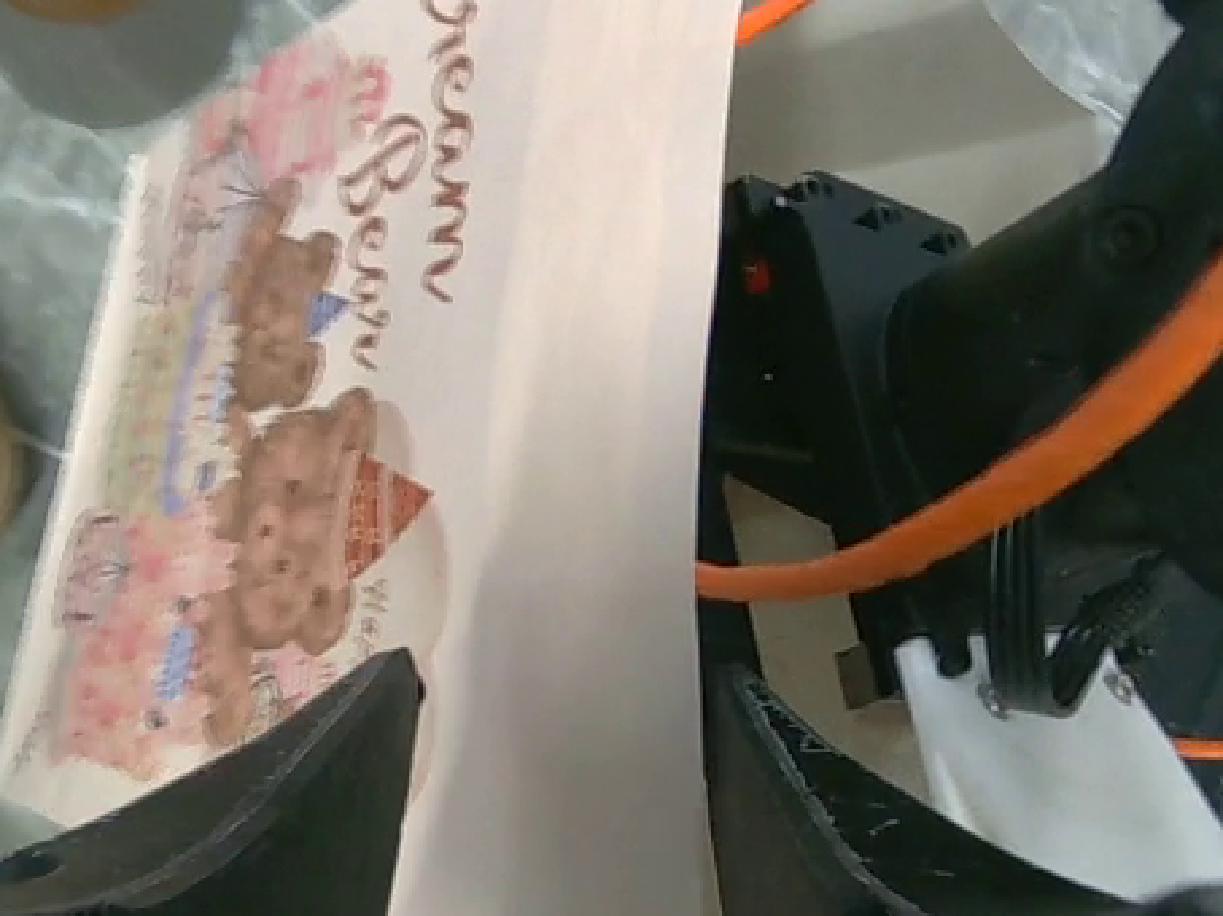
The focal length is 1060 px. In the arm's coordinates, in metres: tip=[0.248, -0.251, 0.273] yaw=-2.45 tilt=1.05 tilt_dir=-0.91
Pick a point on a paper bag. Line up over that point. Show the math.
Paper bag: pixel (397, 373)
Where the gripper would land: (558, 681)
Offset right in the image ≈ -0.028 m
Offset up in the image ≈ 0.053 m
Image right, in the arm's axes = (cos(yaw), sin(yaw)) = (cos(-2.45), sin(-2.45)) = (-0.770, -0.638)
Image up, in the arm's axes = (-sin(yaw), cos(yaw)) = (0.638, -0.770)
Move = offset right × image right + offset up × image up = -0.028 × (-0.770, -0.638) + 0.053 × (0.638, -0.770) = (0.055, -0.023) m
Goal = tip + move = (0.248, -0.251) + (0.055, -0.023) = (0.303, -0.274) m
Distance to move = √(0.055² + (-0.023)²) = 0.060 m
Lined up before the move (within 0.02 m)? 0.060 ≥ 0.02, so no
